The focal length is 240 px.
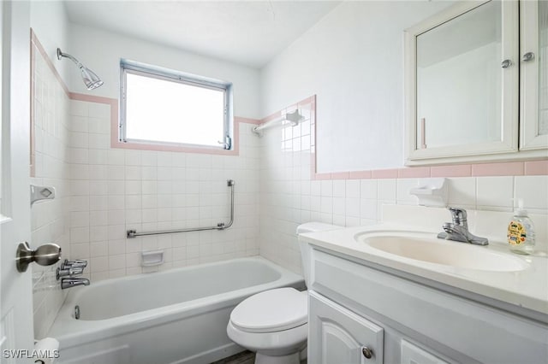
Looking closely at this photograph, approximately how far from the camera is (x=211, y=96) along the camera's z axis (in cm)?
244

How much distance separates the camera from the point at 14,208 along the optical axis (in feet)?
1.54

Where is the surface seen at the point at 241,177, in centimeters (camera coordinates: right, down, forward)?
(-32, -5, 243)

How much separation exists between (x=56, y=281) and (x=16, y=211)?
1.31m

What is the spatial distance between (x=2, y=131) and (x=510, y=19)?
1508 mm

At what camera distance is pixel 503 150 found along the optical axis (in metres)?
0.89

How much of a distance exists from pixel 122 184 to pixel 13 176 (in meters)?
1.63

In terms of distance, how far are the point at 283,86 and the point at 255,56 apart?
43cm

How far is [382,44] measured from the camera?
136 centimetres

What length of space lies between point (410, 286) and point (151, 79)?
95.7 inches

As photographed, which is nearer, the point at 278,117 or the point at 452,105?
the point at 452,105

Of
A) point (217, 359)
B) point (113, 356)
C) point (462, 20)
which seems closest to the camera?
point (462, 20)

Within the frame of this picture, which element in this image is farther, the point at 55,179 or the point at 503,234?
the point at 55,179

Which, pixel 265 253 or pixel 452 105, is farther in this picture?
pixel 265 253

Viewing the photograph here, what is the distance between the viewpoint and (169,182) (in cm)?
210

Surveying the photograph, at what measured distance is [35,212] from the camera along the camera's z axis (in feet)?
3.50

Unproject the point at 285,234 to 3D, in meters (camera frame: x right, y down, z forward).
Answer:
(0.10, 0.46, 2.12)

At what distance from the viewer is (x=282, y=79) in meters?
2.20

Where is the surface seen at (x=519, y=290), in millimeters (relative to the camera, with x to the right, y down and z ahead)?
(492, 217, 485)

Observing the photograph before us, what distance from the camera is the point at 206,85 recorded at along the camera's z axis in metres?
2.39

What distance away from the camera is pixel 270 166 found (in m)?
2.35

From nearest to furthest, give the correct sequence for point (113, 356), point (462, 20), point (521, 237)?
point (521, 237)
point (462, 20)
point (113, 356)

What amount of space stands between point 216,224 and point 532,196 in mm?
2088
